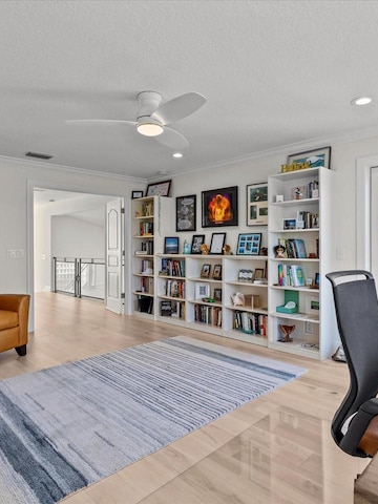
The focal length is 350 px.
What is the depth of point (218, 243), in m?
4.916
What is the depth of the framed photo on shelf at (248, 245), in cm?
450.8
